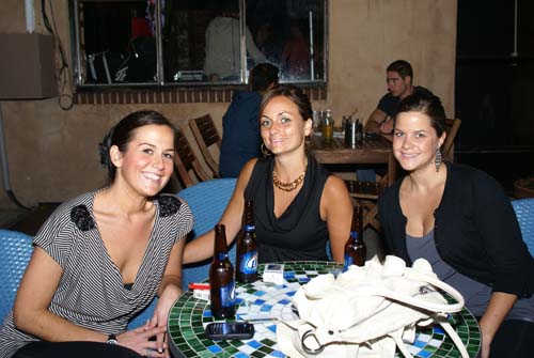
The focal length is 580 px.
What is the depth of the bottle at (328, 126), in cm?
397.0
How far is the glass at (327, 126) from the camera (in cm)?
397.0
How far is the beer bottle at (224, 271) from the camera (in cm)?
143.5
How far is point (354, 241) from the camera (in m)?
1.609
